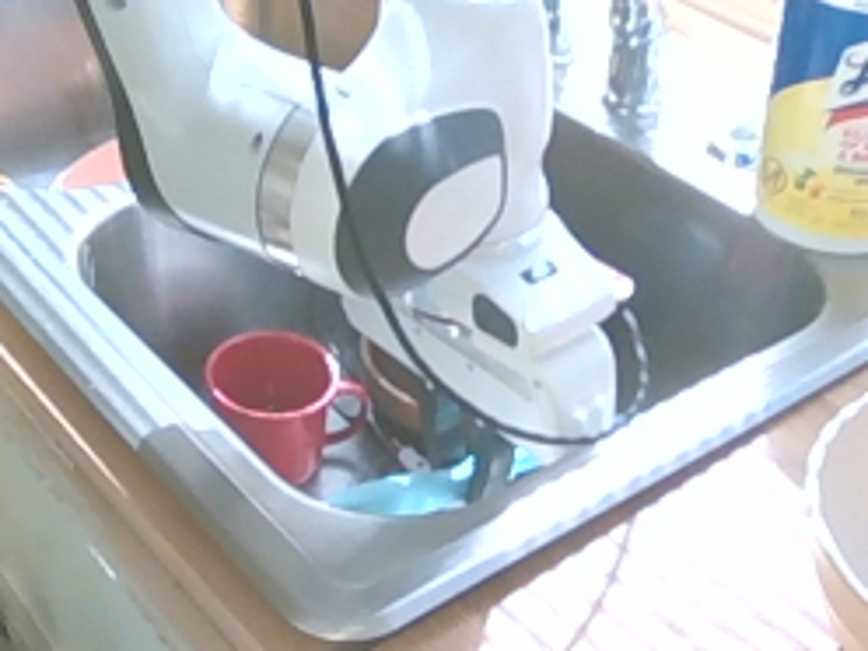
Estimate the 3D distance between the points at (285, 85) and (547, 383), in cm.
19.9
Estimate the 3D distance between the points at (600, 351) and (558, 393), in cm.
3.4
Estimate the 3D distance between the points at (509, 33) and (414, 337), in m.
0.218
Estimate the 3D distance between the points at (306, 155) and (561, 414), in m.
0.199
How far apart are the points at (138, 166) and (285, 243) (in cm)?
9.2
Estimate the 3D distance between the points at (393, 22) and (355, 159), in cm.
7.9
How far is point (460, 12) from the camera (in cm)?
62.4
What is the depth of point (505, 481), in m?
0.832
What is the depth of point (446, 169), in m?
0.602
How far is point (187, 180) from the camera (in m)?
0.642
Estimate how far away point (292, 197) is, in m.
0.605
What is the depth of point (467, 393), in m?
0.776
